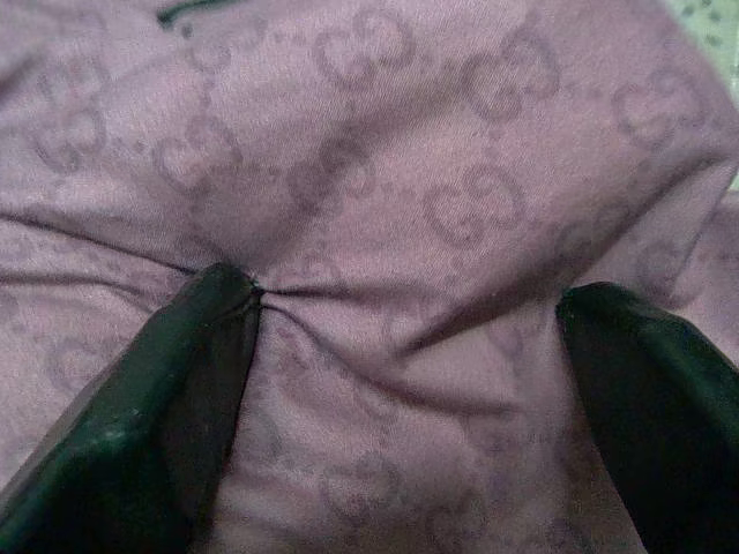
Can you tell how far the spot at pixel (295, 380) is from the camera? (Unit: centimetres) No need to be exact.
9 centimeters

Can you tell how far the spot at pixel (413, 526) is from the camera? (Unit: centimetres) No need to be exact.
9 centimeters

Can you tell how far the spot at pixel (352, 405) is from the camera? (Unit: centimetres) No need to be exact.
9 centimeters

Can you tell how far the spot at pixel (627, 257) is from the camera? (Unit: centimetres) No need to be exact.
9 centimeters

